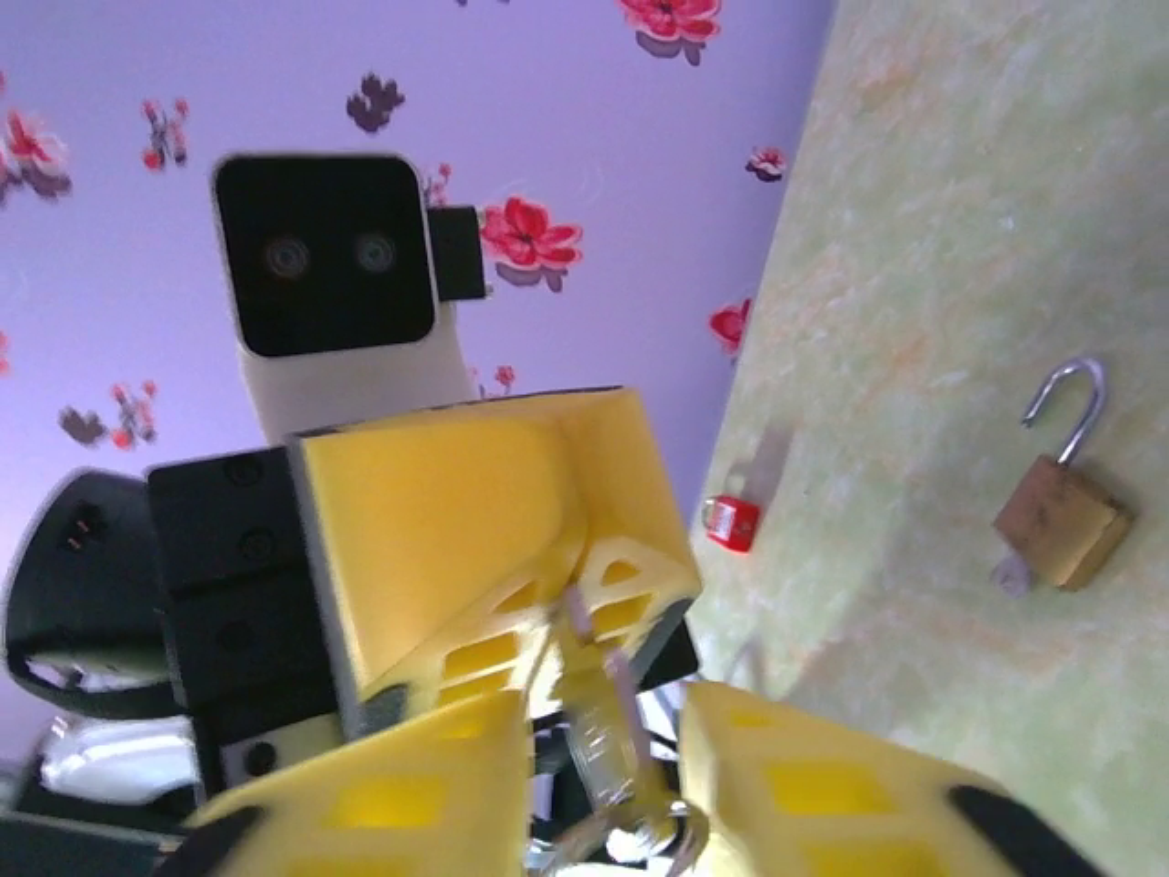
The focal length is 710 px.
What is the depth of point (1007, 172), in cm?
38.9
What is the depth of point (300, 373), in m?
0.148
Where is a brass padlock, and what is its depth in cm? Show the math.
Pixel: (1062, 521)
Edge pixels: (1047, 580), (1104, 371)
Span in pixels = √((1104 − 1047)² + (580 − 371)²) = 217 px
Real span ≈ 9.4 cm
Distance from the camera = focal length × real span ÷ span in pixels = 710 × 9.4 ÷ 217 = 30.8 cm
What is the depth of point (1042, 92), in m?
0.378
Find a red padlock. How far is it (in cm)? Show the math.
Pixel: (727, 516)
Edge pixels: (721, 543), (736, 498)
Span in pixels = √((736 − 721)² + (543 − 498)²) = 47 px
Real span ≈ 3.9 cm
Distance from the camera = focal length × real span ÷ span in pixels = 710 × 3.9 ÷ 47 = 58.9 cm
